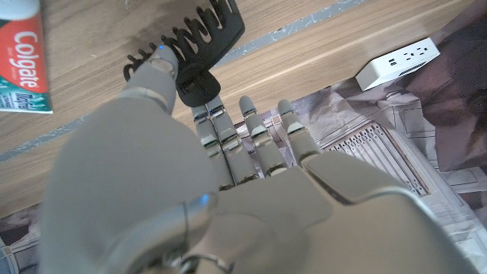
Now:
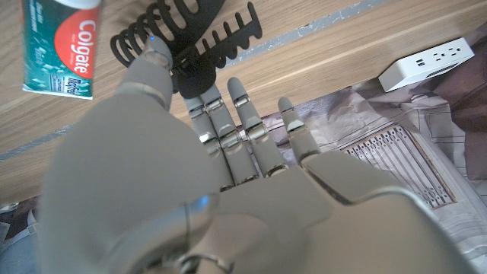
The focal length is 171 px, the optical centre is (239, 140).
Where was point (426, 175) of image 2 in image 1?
[402, 169]
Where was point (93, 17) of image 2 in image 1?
[31, 28]
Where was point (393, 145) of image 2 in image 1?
[372, 142]
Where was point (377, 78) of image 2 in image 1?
[354, 78]
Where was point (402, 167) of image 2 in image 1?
[380, 162]
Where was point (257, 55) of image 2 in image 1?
[232, 60]
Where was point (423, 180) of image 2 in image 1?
[400, 174]
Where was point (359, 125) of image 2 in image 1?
[339, 124]
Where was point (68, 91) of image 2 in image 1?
[19, 107]
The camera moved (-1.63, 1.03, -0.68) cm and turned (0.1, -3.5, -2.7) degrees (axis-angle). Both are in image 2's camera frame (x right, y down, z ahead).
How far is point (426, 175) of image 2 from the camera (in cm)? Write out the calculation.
Match in image 1: (402, 169)
Lens distortion: small
Corrected for the turn = (402, 169) rotated by (-0.1, 3.5, 2.7) degrees = (422, 180)
Disparity in y = 180 - 175 = 5 px, too small to triangulate
Depth ≈ 36.9 cm
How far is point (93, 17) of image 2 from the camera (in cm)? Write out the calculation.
Match in image 1: (31, 28)
Lens distortion: small, but non-square pixels can throw off triangulation
Depth ≈ 12.3 cm
